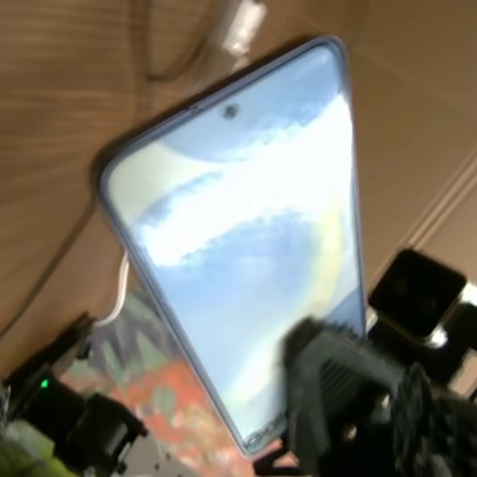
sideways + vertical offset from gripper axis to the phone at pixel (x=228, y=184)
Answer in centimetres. right: 0.7 cm, up: 3.4 cm
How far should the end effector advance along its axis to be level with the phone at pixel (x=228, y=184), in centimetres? 4.0 cm
